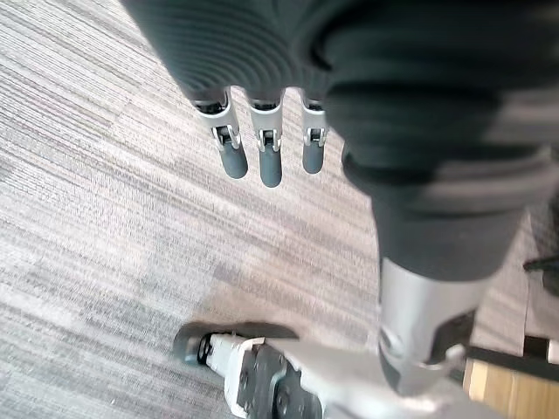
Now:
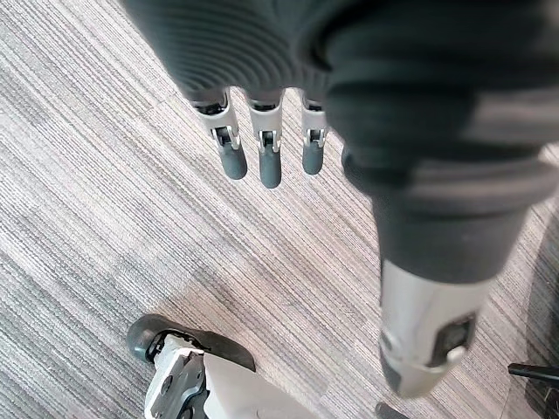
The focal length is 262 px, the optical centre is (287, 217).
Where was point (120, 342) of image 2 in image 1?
[168, 358]
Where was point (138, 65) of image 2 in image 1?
[80, 82]
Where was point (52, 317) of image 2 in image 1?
[97, 356]
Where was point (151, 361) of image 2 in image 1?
[204, 365]
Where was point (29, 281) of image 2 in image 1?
[61, 331]
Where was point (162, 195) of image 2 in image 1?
[157, 210]
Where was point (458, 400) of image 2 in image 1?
[485, 308]
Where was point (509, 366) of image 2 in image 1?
[523, 264]
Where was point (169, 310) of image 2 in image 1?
[203, 314]
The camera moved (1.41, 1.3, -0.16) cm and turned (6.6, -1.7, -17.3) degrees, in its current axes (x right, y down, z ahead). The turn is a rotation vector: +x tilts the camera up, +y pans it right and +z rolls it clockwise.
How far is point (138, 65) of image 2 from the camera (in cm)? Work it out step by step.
Same point in image 1: (80, 82)
Lens distortion: small
Without the rotation = (80, 82) rotated by (-6.6, 1.7, 17.3) degrees = (145, 71)
Parallax in x = 145 - 138 = 7 px, too small to triangulate
Depth by eye ≈ 45.4 cm
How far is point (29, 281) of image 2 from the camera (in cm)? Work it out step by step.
Same point in image 1: (61, 331)
Lens distortion: small
Without the rotation = (61, 331) rotated by (-6.6, 1.7, 17.3) degrees = (37, 290)
Parallax in y = 290 - 281 = 9 px, too small to triangulate
Depth by eye ≈ 37.3 cm
